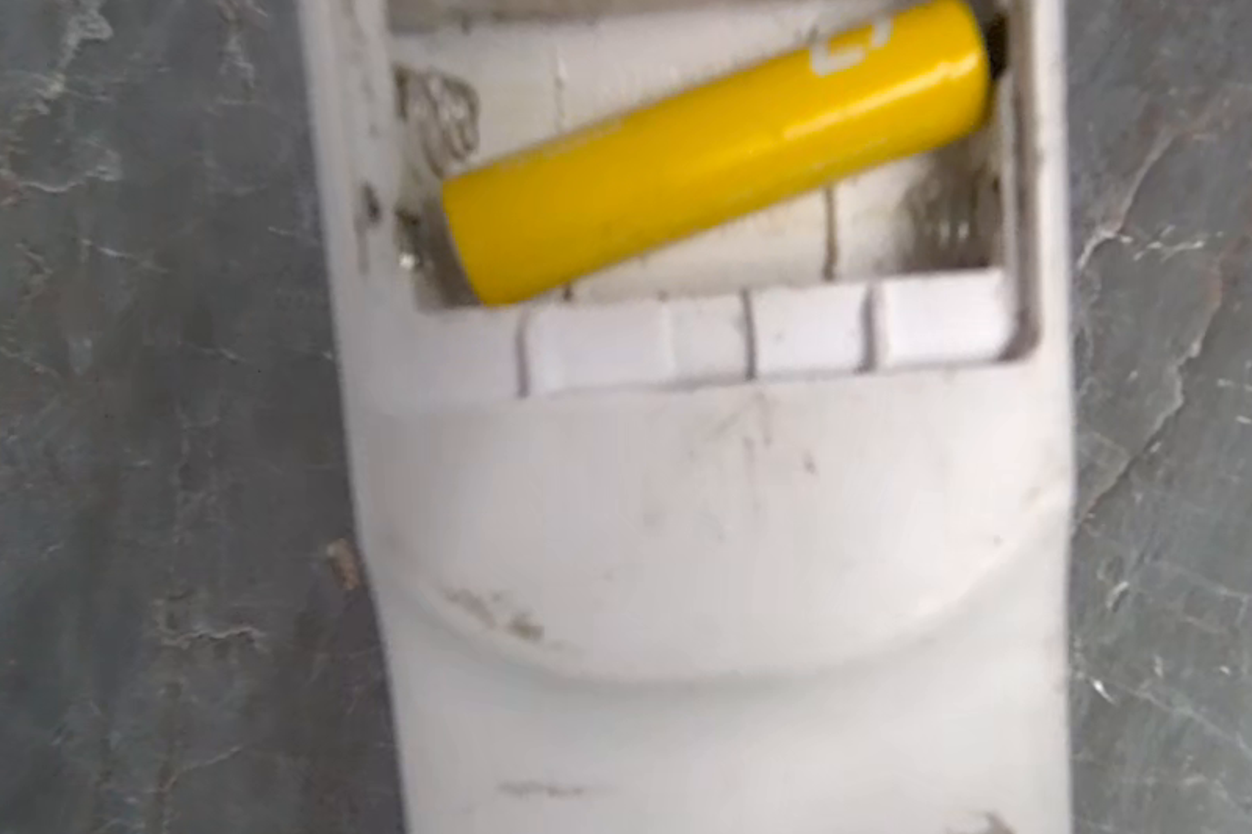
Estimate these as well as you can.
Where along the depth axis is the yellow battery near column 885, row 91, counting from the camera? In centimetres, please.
about 7.7 centimetres
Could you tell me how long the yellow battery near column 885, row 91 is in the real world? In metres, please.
about 0.042 metres
